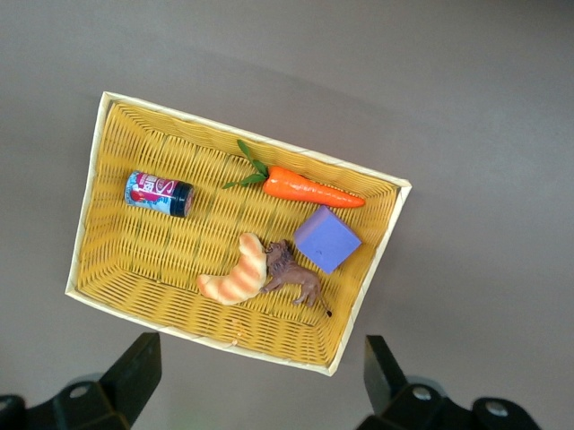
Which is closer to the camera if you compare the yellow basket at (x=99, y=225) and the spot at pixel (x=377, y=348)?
The spot at pixel (x=377, y=348).
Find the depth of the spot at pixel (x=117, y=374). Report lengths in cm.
Approx. 11.5 centimeters.
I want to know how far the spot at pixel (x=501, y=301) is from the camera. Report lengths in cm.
Approx. 53.2 centimeters.
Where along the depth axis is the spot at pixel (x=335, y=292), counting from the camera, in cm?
Approx. 51.0 centimeters.
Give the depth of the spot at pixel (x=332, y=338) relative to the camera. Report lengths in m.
Approx. 0.492 meters.
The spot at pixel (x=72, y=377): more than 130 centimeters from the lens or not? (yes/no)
No.
